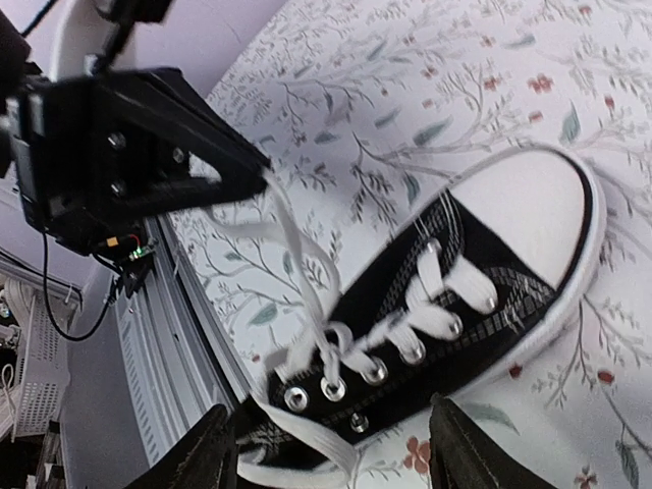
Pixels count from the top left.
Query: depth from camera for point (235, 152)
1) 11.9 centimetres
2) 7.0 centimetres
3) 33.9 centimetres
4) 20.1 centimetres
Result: 1) 11.9 centimetres
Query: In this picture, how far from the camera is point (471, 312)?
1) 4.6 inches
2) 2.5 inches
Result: 1) 4.6 inches
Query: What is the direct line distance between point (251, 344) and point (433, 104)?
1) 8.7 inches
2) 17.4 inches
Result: 1) 8.7 inches
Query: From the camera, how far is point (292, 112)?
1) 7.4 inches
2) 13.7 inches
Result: 2) 13.7 inches
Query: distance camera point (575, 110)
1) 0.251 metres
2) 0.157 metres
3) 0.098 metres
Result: 2) 0.157 metres
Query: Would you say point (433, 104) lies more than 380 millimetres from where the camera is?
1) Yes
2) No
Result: 2) No
